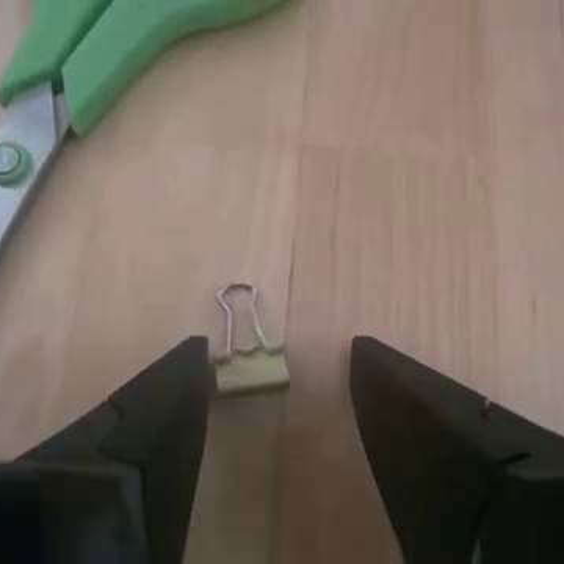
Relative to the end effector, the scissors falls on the left.
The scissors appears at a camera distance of 11 centimetres.
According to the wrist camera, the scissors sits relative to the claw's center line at 7 centimetres up.
